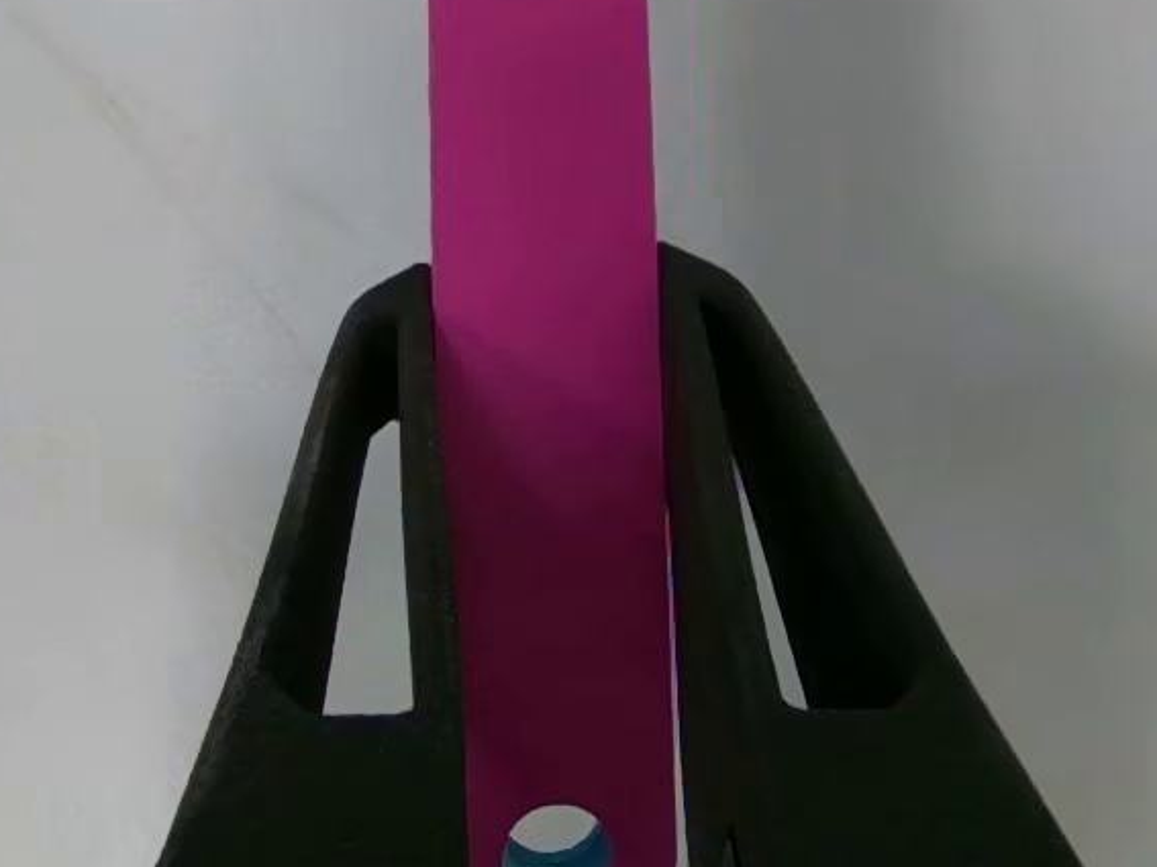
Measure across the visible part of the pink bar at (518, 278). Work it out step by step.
Physical span ~ 2.0 cm
Opposite edges: (431, 282), (659, 273)
Span in pixels = sqrt((659 - 431)**2 + (282 - 273)**2) = 228 px
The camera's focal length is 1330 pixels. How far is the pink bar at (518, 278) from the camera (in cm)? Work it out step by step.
Distance = focal length * physical span / span in pixels = 1330 * 2.0 / 228 = 11.7 cm
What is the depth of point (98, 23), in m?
0.177
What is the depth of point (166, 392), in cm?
16.8
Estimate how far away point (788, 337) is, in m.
0.164
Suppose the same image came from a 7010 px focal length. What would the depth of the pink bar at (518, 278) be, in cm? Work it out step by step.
Distance = focal length * physical span / span in pixels = 7010 * 2.0 / 228 = 61.5 cm
